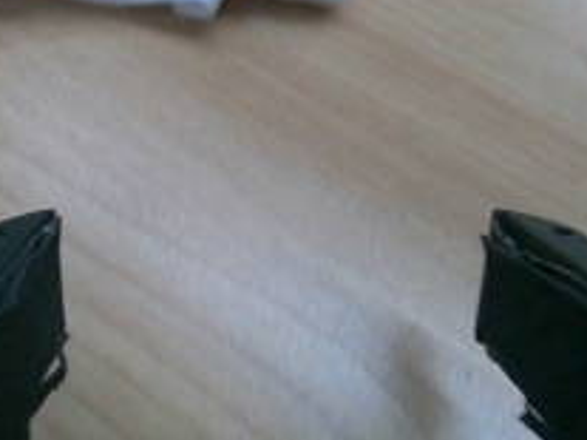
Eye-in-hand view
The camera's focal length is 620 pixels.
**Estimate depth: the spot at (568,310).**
0.081 m.

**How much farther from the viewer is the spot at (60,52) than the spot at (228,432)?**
0.036 m.

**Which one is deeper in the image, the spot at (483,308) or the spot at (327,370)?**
The spot at (327,370).

